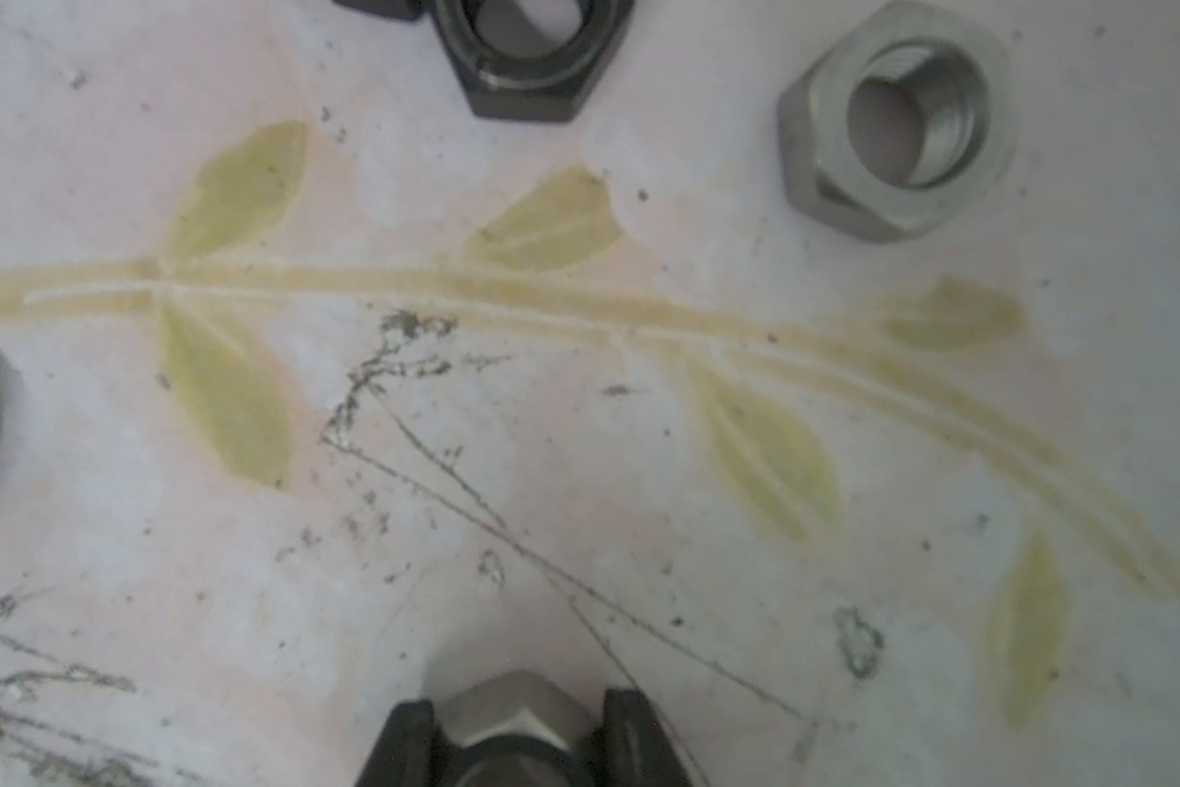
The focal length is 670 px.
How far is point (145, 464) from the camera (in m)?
0.100
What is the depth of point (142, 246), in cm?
9.8
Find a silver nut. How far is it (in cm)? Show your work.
Pixel: (918, 49)
Endpoints: (835, 43), (960, 210)
Span in the image = √((960 - 835)² + (210 - 43)²) = 209 px
Physical span ≈ 2.4 cm
Distance = focal length × physical span / span in the image = 670 × 2.4 / 209 = 7.7 cm
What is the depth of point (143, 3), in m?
0.097
